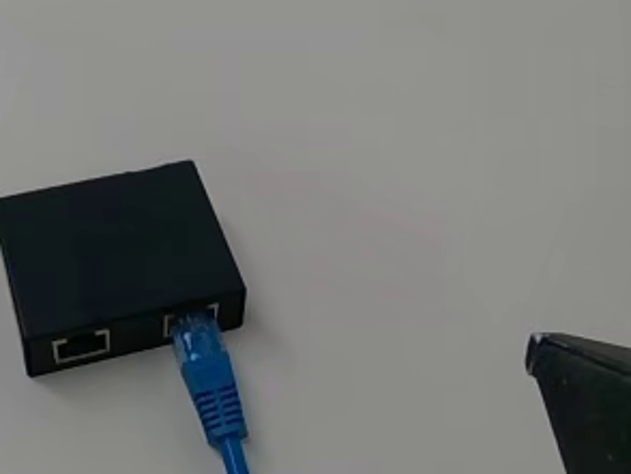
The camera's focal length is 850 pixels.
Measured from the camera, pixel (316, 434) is 20 centimetres away.
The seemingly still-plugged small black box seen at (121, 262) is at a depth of 20 centimetres.
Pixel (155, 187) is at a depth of 21 centimetres.
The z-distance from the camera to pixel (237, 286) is 20 centimetres.
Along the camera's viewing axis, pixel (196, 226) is 21 centimetres out.
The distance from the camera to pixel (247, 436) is 19 centimetres.
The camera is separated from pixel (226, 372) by 19 centimetres.
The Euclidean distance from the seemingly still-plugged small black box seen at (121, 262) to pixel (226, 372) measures 4 centimetres.
